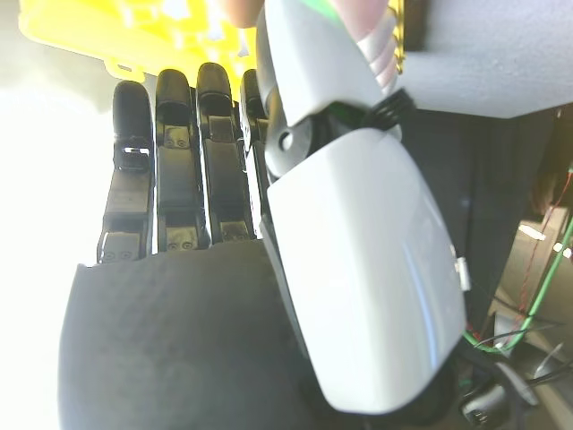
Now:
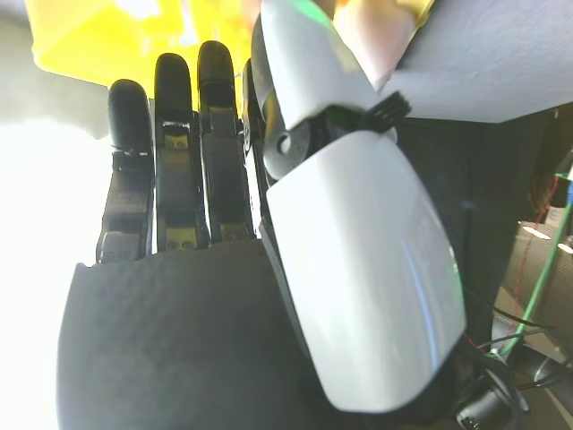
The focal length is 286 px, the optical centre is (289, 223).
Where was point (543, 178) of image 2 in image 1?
[546, 179]
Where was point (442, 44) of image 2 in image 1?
[467, 27]
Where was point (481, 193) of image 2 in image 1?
[484, 190]
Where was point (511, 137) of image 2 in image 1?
[518, 134]
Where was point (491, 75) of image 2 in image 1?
[512, 65]
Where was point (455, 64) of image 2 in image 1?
[476, 50]
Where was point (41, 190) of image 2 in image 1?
[39, 165]
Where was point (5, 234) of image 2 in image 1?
[0, 210]
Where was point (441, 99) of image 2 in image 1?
[454, 91]
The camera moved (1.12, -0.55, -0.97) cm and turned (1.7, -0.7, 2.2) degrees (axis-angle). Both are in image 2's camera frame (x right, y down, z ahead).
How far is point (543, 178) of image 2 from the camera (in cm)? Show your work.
Same point in image 1: (546, 179)
Lens distortion: too large to triangulate
Depth ≈ 85.5 cm
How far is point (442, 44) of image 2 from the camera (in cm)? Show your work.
Same point in image 1: (467, 27)
Lens distortion: too large to triangulate
Depth ≈ 23.9 cm
